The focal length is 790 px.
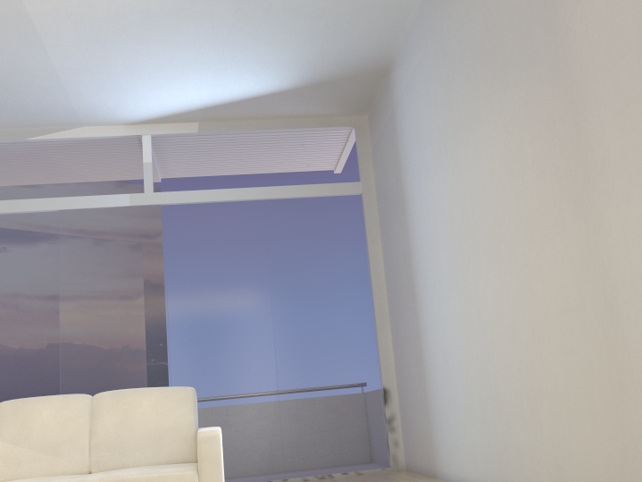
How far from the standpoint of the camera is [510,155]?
437 cm

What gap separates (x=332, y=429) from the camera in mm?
7583

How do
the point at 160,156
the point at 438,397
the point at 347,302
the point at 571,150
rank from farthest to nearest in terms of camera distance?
the point at 160,156, the point at 347,302, the point at 438,397, the point at 571,150

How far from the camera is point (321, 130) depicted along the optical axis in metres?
8.29

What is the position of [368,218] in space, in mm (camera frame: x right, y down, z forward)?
(483, -228, 8052)

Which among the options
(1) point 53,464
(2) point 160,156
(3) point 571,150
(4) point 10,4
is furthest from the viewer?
(2) point 160,156

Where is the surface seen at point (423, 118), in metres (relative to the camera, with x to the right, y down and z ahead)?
(0.80, -0.95, 6.10)

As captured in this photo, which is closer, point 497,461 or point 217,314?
point 497,461

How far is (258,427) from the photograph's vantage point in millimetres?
7510

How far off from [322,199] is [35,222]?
764 cm

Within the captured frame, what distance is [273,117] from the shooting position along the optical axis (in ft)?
26.7

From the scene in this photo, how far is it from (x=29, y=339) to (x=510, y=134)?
34.6 feet

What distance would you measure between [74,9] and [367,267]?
372cm

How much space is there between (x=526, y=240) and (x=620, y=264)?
99 centimetres

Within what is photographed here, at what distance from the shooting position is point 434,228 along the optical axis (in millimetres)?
5999

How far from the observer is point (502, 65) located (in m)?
4.39

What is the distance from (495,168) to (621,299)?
1.53 m

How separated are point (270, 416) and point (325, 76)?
3.22 m

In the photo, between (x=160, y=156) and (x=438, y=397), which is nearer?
(x=438, y=397)

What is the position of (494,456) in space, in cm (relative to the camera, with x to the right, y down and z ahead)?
(109, 135, 498)

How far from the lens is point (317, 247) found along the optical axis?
7965 mm

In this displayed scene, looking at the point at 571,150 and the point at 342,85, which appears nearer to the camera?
the point at 571,150

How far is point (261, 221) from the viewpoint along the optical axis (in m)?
7.96
